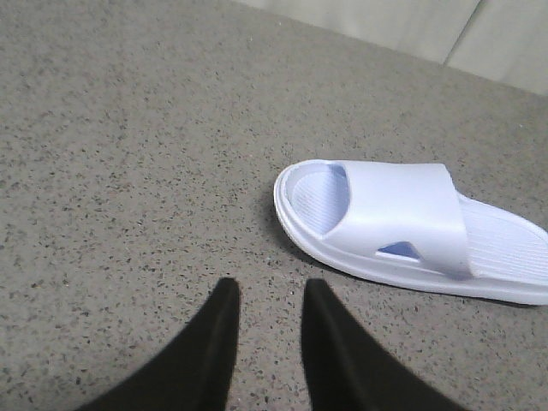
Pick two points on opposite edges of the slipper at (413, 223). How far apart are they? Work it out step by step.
Real size ≈ 9.1 cm
Edge pixels: (405, 287), (421, 164)
Apparent size = √((421 − 405)² + (287 − 164)²) = 124 px
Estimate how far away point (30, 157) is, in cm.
28.2
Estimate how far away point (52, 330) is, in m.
0.216
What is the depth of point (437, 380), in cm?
26.1
